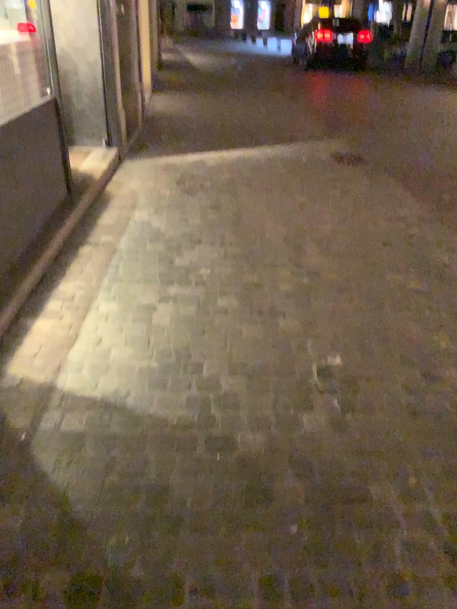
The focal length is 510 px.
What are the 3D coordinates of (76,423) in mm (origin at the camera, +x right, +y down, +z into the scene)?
(-545, 452, 1820)

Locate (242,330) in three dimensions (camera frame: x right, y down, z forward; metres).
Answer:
(0.07, 0.16, 2.44)

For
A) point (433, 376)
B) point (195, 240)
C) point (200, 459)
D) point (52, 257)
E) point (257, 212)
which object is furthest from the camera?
point (257, 212)

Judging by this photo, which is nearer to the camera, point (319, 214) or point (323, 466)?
point (323, 466)

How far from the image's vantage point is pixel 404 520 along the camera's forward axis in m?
1.53

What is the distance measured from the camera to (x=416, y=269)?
3207 mm

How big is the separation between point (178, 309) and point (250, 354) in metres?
0.51

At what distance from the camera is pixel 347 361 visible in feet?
7.41

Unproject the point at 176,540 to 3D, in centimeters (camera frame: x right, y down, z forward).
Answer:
(-15, 69, 143)

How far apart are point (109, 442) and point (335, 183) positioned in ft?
12.3

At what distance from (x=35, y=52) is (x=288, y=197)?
86.2 inches

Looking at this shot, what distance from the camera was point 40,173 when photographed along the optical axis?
10.4 feet

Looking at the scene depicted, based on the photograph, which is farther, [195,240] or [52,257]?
[195,240]

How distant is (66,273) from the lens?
2.84 m

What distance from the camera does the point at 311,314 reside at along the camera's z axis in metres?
2.61

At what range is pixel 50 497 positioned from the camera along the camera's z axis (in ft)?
5.02

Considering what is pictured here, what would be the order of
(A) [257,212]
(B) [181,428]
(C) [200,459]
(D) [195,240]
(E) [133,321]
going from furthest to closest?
(A) [257,212] > (D) [195,240] > (E) [133,321] > (B) [181,428] > (C) [200,459]

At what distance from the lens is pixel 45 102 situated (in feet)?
11.0

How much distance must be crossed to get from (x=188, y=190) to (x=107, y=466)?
3.08 metres

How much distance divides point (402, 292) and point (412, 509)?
5.09ft

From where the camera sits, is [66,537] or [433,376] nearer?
[66,537]

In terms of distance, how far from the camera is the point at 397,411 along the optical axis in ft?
6.50

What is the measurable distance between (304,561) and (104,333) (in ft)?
4.42
